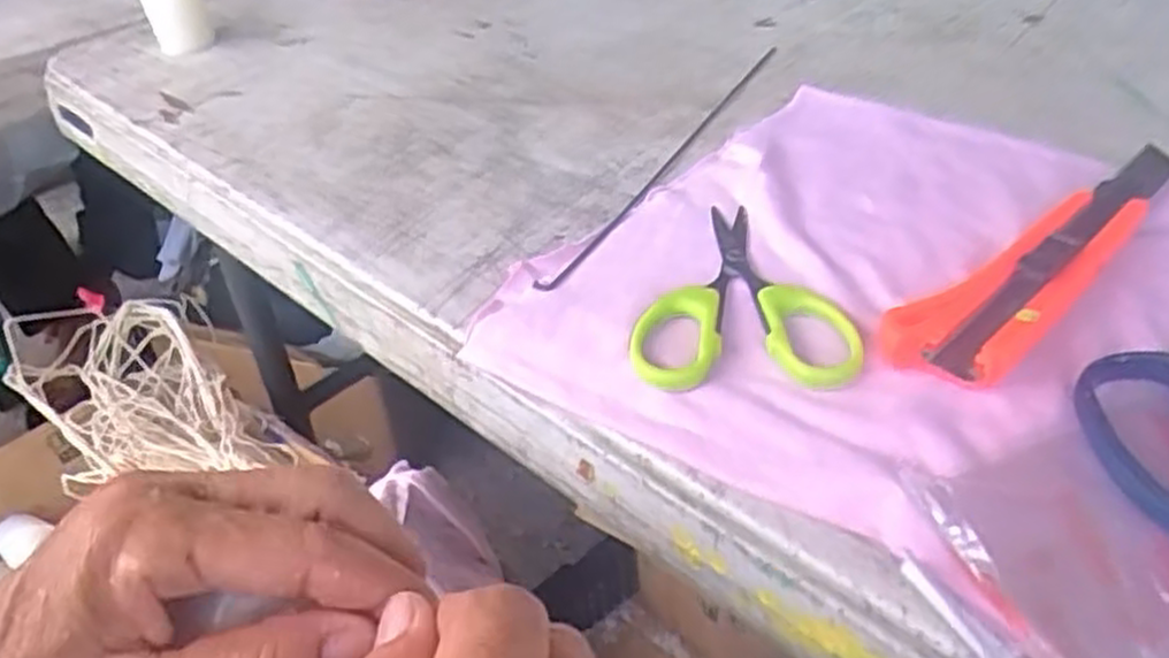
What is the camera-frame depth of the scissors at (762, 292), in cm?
33.4
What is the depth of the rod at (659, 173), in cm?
42.7
